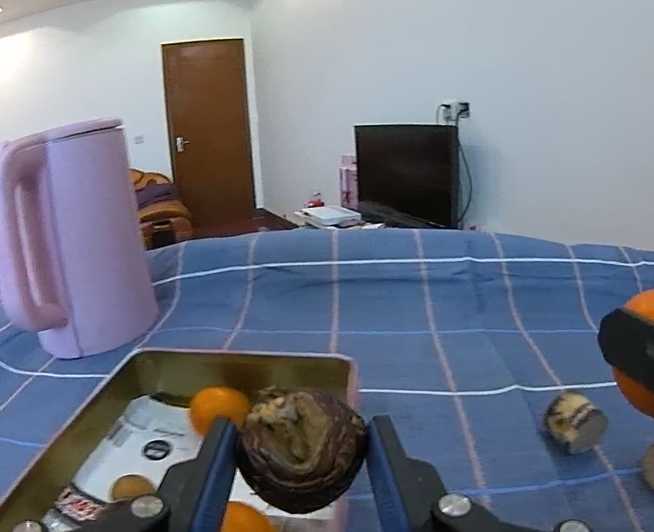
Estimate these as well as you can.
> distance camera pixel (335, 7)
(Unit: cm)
234.1
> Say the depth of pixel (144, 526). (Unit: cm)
6.0
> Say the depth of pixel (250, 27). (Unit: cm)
389.9
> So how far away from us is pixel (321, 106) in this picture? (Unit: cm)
280.9
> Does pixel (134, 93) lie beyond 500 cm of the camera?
No
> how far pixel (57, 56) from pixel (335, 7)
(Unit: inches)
111.0
